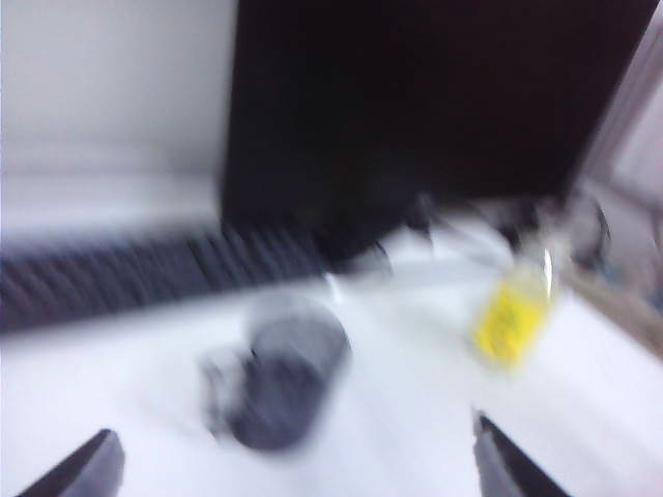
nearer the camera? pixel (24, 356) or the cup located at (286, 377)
the cup located at (286, 377)
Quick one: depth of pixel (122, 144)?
~504mm
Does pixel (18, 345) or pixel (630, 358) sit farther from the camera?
pixel (630, 358)
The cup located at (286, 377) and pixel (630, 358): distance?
~482mm
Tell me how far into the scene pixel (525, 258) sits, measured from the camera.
~440mm
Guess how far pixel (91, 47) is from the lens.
~444mm
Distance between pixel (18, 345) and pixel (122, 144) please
~226mm
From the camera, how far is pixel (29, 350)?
~386mm
